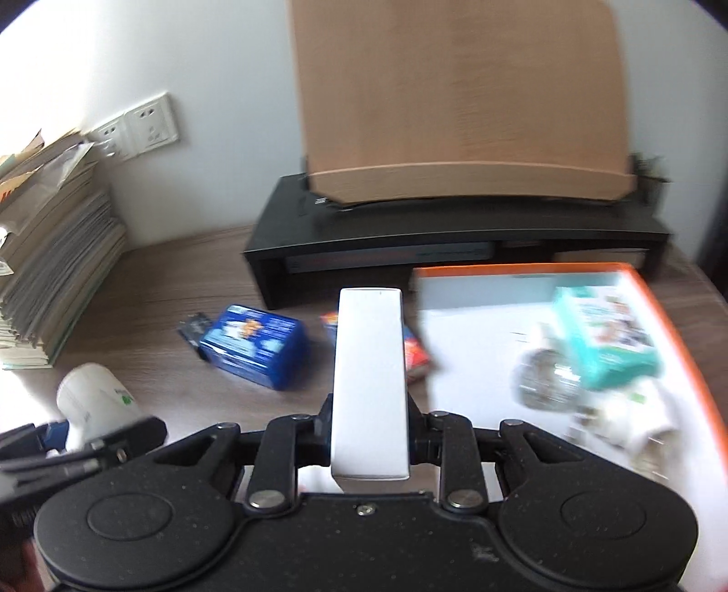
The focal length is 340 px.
the orange-rimmed white tray seen at (477,341) to the wooden board seen at (464,99) dist (inches) = 9.5
larger camera distance the white plug or the teal box seen at (604,336) = teal box
width (the white rectangular box seen at (369,382)) (inches) = 0.9
